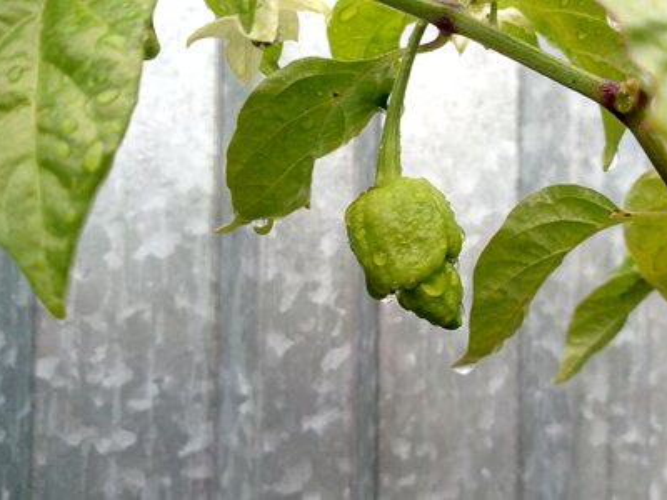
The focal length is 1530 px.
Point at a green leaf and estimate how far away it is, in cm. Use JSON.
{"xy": [527, 259], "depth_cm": 39.0}
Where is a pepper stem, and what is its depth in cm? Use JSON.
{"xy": [396, 114], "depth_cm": 34.2}
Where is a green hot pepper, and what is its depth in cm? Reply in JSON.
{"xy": [409, 247], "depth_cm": 32.4}
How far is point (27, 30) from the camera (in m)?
0.263
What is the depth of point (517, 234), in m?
0.389
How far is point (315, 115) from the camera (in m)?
0.357
